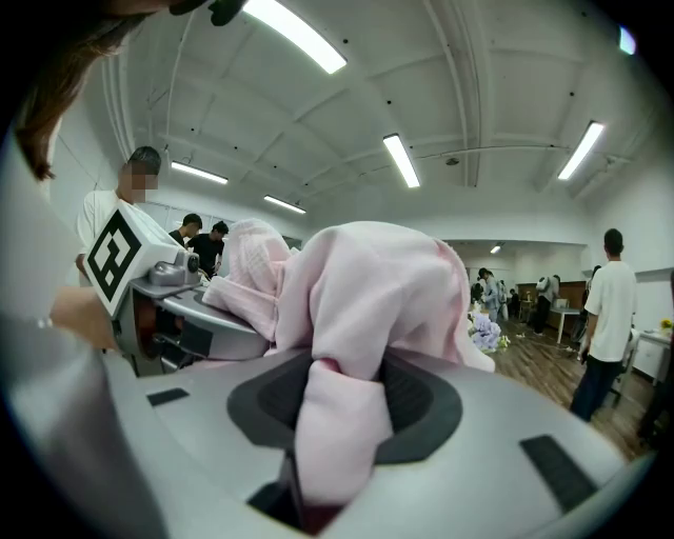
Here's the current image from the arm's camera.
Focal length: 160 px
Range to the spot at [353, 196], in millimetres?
Its depth is about 4573 millimetres.
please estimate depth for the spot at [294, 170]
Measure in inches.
The spot at [294, 170] sits about 142.4 inches away.
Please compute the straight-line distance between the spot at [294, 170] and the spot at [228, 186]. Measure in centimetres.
Around 201.9 centimetres.
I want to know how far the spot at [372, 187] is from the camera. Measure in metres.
It's about 4.219 metres away.
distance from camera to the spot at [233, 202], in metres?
3.810 metres or so.
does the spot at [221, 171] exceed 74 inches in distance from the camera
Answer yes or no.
Yes.
